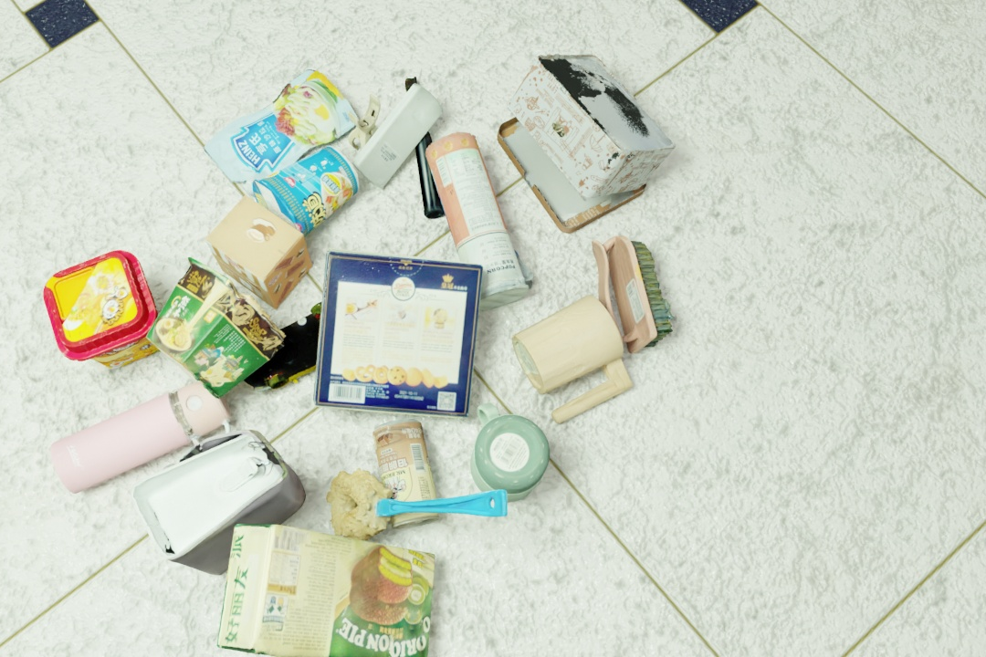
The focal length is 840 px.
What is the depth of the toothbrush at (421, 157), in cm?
111.3
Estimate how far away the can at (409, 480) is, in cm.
95.4
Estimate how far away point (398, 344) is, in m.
0.949
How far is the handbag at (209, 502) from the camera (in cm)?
88.3
